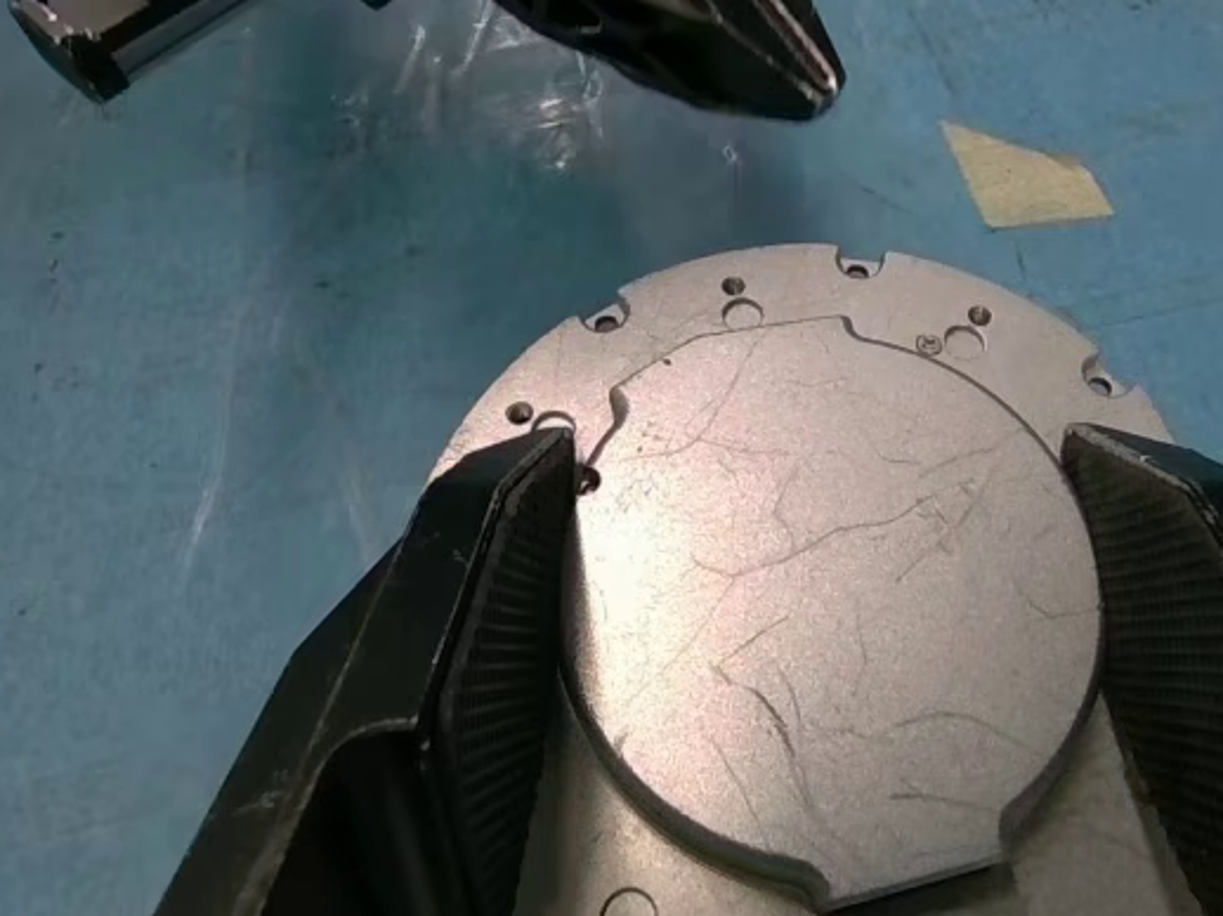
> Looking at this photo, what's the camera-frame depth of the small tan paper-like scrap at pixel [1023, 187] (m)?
Close to 0.178 m.
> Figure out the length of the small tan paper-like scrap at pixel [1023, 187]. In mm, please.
I'd guess 29 mm.
